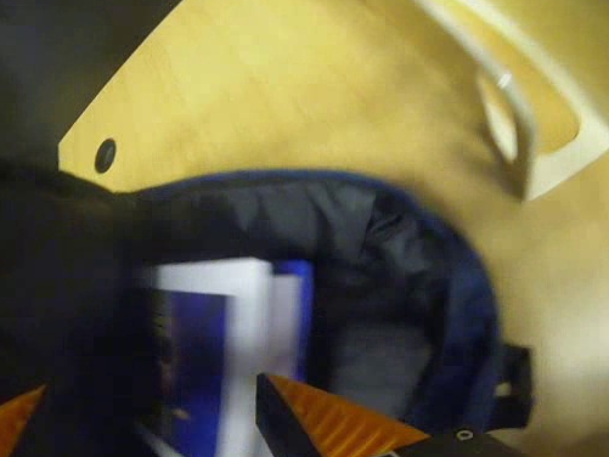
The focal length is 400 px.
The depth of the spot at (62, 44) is 37.3 centimetres.
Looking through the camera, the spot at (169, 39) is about 42.5 centimetres away.
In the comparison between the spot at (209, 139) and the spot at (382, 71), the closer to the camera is the spot at (382, 71).
